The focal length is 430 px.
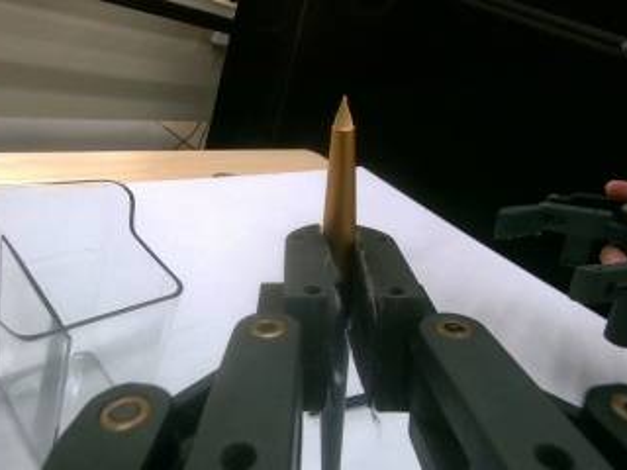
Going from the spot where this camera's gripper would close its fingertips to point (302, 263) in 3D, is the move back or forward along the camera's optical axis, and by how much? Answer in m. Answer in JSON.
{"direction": "back", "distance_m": 0.023}

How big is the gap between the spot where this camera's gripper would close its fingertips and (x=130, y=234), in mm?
103

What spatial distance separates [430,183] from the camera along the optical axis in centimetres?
135.7

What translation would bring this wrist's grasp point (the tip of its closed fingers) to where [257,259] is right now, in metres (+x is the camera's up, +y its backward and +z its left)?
(-0.013, -0.243, 0.052)

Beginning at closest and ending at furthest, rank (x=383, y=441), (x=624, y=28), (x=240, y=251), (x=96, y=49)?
1. (x=383, y=441)
2. (x=240, y=251)
3. (x=624, y=28)
4. (x=96, y=49)

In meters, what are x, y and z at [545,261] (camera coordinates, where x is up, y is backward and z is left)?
(-0.071, -1.163, -0.622)

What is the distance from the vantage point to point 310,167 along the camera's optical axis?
66.6 cm

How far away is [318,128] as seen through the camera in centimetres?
162.0

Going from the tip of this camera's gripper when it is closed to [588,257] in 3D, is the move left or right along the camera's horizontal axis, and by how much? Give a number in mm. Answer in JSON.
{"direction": "right", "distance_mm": 217}

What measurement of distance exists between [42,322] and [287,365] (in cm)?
11.6

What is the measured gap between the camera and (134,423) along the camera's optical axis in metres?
0.052

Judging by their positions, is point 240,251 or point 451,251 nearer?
point 240,251

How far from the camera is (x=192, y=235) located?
0.350m

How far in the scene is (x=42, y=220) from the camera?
6.53 inches

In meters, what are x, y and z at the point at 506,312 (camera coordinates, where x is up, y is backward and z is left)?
(-0.080, -0.449, -0.200)

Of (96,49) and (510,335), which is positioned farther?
(96,49)

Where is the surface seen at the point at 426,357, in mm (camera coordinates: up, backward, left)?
(-19, -67, -18)

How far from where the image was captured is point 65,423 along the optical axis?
153 mm

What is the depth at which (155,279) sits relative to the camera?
167 millimetres

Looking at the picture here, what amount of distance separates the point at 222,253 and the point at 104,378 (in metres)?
0.193

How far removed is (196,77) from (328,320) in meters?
1.941

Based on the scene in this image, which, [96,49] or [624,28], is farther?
[96,49]

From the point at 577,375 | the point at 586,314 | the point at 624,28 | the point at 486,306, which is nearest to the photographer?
the point at 577,375

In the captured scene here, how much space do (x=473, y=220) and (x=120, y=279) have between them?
4.047ft

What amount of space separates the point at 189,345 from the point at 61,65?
1.463 metres

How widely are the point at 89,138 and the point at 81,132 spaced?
0.040 m

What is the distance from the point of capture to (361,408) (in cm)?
26.2
